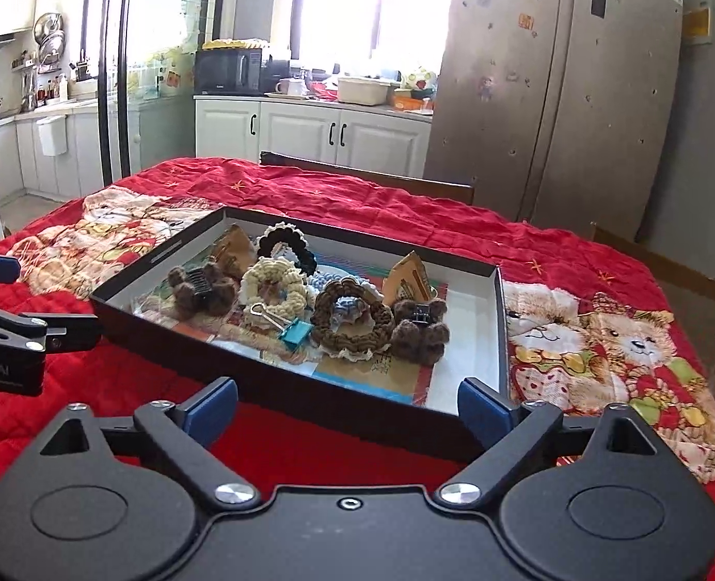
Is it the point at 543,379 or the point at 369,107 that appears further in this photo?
the point at 369,107

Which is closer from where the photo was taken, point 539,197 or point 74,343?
point 74,343

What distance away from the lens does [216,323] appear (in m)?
0.31

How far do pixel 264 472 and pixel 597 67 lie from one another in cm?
151.0

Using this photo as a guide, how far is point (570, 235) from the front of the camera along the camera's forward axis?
579 mm

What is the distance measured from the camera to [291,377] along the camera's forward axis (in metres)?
0.22

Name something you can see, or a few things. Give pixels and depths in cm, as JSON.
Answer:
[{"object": "teal binder clip", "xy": [295, 333], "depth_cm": 29.2}, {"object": "black shallow box", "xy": [331, 402], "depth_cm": 22.3}]

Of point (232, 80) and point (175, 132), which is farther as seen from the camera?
point (175, 132)

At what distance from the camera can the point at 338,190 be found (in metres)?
0.61

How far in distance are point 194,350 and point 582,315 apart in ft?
1.28

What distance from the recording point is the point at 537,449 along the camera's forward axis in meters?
0.07

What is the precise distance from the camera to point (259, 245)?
1.243 ft

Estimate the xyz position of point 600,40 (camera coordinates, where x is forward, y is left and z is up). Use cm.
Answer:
(94.5, -87.1, 88.4)

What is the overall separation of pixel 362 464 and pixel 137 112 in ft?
7.23

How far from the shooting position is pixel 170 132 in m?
1.98

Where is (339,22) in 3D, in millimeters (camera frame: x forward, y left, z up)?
(1891, 96, 1596)

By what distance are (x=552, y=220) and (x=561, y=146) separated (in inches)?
11.27

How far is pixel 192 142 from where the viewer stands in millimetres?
2143
